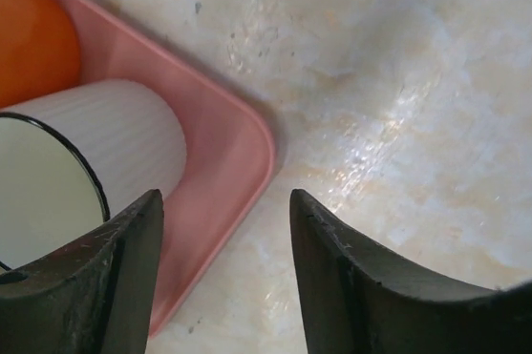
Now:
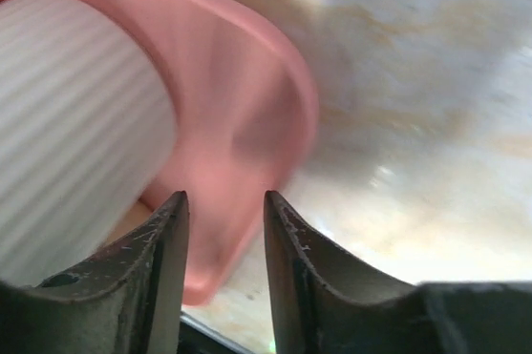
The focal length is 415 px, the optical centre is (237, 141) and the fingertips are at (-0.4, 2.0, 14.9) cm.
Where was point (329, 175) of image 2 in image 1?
[267, 218]
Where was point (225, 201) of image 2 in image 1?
[197, 229]
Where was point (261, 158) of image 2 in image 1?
[234, 191]
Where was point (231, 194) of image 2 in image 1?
[207, 221]
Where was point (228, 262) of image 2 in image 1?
[183, 292]
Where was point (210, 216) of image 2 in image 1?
[181, 244]
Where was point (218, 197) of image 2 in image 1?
[197, 224]
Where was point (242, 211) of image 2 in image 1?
[209, 236]
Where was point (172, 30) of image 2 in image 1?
[198, 111]
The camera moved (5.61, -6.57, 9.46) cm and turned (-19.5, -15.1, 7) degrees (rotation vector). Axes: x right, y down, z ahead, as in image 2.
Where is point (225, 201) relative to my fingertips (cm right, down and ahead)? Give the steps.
In image 1: (197, 229)
Lens distortion: small
Without the rotation = (197, 229) rotated by (19.5, 15.1, -7) degrees = (310, 83)
Disparity in y = 83 - 201 = -118 px
Pixels from centre = 83 - 141 = -58 px
Depth = (focal length × move down - pixels from centre × move ahead) / disparity = (415 × (-6.57) - (-58) × 9.46) / (-118) = (-2726.55 - (-548.68)) / (-118) = -2177.87 / (-118) = 18.5 cm
Right of the camera = (x - centre x) × depth / focal length = (225 - 237) × 18.5 / 415 = -0.5 cm
Down from the camera = (y - centre y) × depth / focal length = (201 - 141) × 18.5 / 415 = 2.7 cm
From the fingertips = (right, down, depth) - fingertips = (-0.5, 2.7, 18.5) - (-0.4, 2.0, 14.9) = (-0.1, 0.7, 3.6) cm
Between the fingers? no
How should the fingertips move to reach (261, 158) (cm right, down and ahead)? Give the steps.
In image 1: (234, 191)
Lens distortion: small
Without the rotation = (234, 191) rotated by (19.5, 15.1, -7) degrees = (345, 40)
Disparity in y = 40 - 158 = -118 px
Pixels from centre = 40 - 141 = -101 px
Depth = (focal length × move down - pixels from centre × move ahead) / disparity = (415 × (-6.57) - (-101) × 9.46) / (-118) = (-2726.55 - (-955.46)) / (-118) = -1771.09 / (-118) = 15.0 cm
Right of the camera = (x - centre x) × depth / focal length = (261 - 237) × 15.0 / 415 = 0.9 cm
Down from the camera = (y - centre y) × depth / focal length = (158 - 141) × 15.0 / 415 = 0.6 cm
From the fingertips = (right, down, depth) - fingertips = (0.9, 0.6, 15.0) - (-0.4, 2.0, 14.9) = (1.3, -1.4, 0.1) cm
Between the fingers? maybe
